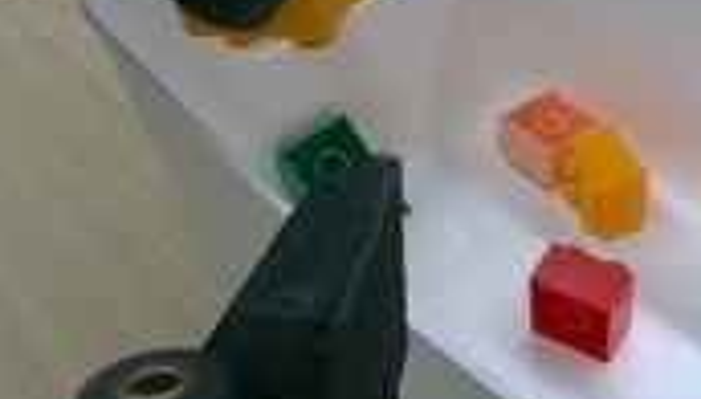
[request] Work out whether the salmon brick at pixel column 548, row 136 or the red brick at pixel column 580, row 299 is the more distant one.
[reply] salmon brick
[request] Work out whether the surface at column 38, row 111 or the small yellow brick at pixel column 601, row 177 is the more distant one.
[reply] surface at column 38, row 111
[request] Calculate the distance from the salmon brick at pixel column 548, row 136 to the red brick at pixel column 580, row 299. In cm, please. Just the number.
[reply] 8.7
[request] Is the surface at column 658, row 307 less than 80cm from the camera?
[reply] yes
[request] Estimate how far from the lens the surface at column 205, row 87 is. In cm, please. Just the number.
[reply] 31.0
